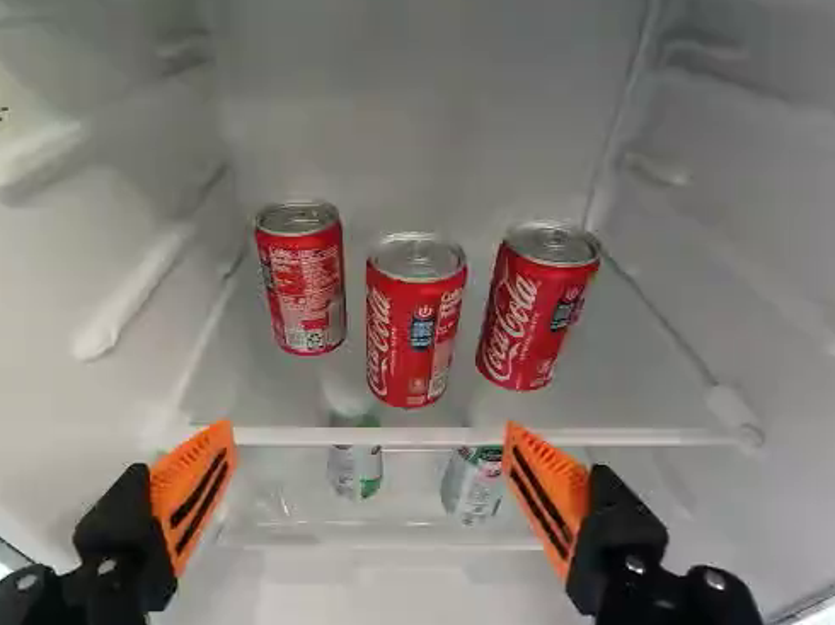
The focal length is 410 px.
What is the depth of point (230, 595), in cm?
42.3
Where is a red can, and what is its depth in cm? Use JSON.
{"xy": [547, 261], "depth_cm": 22.4}
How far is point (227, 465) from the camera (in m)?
0.178
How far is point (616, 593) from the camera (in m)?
0.104
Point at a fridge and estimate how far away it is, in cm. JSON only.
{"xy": [58, 118], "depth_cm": 18.6}
